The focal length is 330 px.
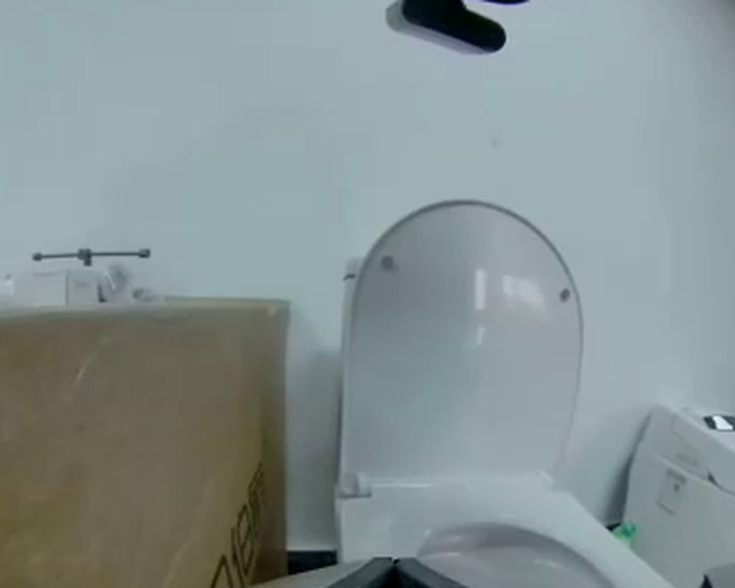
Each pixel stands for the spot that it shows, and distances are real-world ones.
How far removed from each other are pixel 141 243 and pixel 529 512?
0.806 m

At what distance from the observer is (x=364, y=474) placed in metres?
0.397

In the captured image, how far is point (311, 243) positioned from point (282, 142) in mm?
208

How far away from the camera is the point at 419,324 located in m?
0.423

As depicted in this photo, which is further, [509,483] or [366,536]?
[509,483]

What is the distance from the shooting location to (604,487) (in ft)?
2.205

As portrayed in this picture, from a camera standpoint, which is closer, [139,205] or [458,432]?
[458,432]

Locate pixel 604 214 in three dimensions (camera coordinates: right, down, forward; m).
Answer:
(0.552, -0.220, 0.716)

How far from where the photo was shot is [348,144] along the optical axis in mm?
658

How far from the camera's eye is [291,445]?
61.5 cm

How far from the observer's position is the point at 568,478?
0.666 m

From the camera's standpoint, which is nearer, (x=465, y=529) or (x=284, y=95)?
(x=465, y=529)

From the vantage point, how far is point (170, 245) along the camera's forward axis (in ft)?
1.981

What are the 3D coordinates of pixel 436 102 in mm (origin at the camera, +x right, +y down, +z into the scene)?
(138, -407, 685)

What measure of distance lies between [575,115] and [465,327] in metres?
0.674

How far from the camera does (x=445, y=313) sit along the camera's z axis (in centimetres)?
43.3

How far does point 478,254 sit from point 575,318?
174mm

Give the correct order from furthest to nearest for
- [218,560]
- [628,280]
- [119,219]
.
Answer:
[628,280]
[119,219]
[218,560]

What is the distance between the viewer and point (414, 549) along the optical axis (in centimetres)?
28.8

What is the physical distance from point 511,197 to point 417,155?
0.702 ft

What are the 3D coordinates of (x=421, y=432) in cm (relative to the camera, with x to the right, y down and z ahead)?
(7.3, 18.3, 41.2)

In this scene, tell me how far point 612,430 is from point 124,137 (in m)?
1.310

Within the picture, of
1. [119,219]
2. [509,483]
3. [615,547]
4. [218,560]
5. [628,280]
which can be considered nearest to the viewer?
[218,560]
